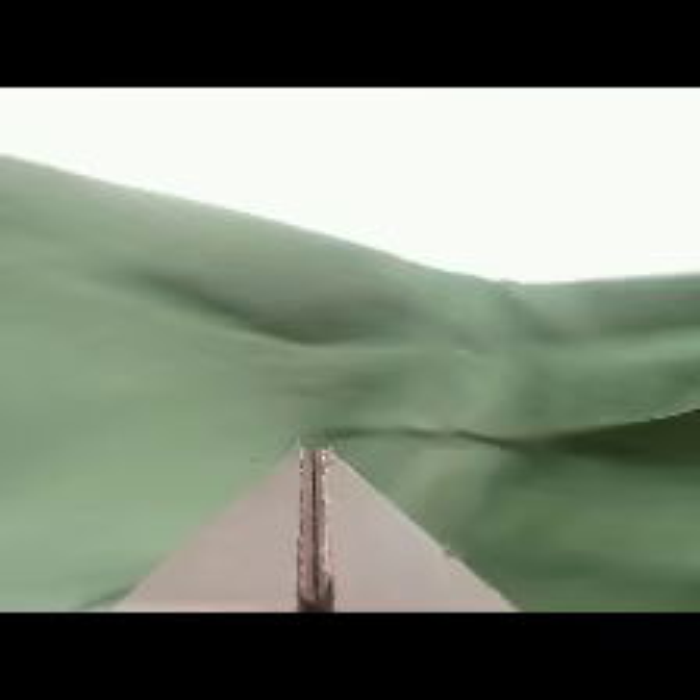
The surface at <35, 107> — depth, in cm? Roughly 24.5cm
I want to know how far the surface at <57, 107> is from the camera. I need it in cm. Roughly 24.9cm
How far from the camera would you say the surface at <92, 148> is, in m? Roughly 0.256m
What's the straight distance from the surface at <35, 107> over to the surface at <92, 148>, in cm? Roughly 2.1cm
